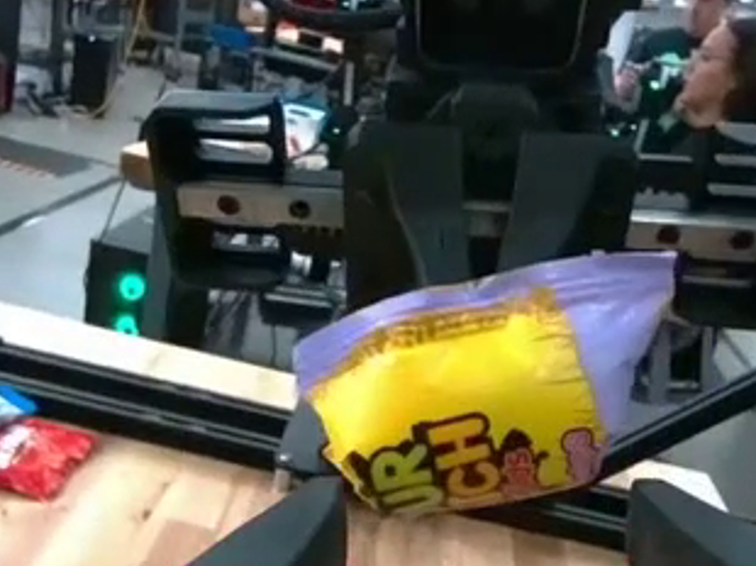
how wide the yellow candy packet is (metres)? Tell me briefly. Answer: Around 0.039 m, I'd say.
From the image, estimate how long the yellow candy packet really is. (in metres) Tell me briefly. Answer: Roughly 0.056 m at its longest.
